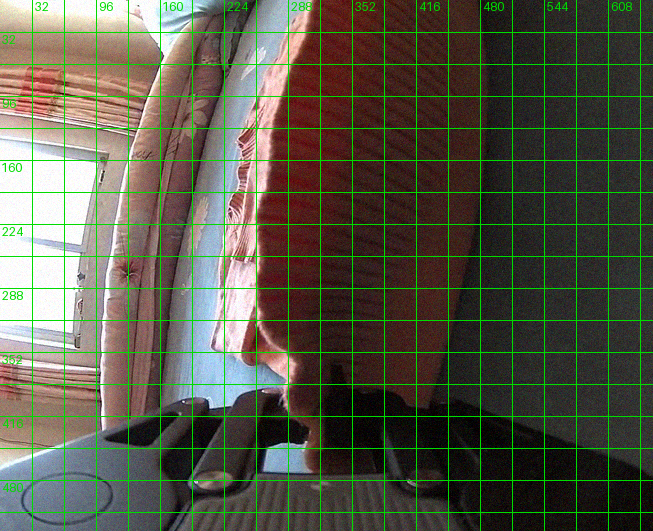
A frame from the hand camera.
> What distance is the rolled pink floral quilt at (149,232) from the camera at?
Estimated at 92.2 centimeters.
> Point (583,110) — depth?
Roughly 13.3 centimeters from the viewpoint.
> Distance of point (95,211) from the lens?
Around 212.8 centimeters.
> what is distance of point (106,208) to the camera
Roughly 216.4 centimeters.
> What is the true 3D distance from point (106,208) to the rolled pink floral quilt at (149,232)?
approx 164.9 centimeters
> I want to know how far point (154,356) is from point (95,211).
Best guess: 174.9 centimeters.
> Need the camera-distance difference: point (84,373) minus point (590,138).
It's 189.0 centimeters farther away.
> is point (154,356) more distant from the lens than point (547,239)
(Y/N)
Y
